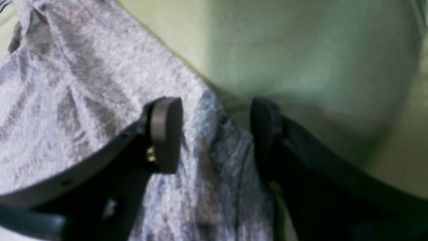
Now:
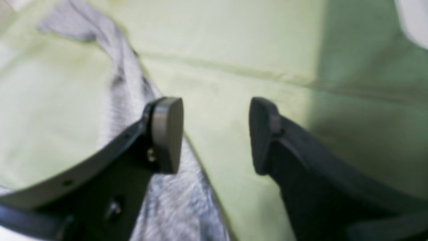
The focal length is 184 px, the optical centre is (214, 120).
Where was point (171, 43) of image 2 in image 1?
out of view
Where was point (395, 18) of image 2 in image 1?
out of view
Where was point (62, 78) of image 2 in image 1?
out of view
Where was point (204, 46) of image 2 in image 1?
out of view
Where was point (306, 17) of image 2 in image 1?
out of view
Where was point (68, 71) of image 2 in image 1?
out of view
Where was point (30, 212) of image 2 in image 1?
on the gripper
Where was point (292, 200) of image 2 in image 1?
on the gripper
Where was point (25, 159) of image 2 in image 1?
out of view
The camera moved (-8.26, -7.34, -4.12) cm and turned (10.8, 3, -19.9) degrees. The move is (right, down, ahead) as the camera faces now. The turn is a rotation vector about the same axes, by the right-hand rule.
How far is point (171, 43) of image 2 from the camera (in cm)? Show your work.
Same point in image 1: out of view, so can't triangulate
Depth by eye ~ 27.8 cm
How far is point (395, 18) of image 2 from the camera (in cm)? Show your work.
Same point in image 1: out of view, so can't triangulate
Depth by eye ~ 23.5 cm
